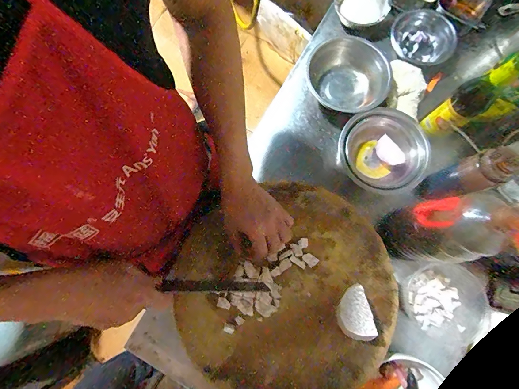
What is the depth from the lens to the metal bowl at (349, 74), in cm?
64.4
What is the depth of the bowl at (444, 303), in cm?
54.6
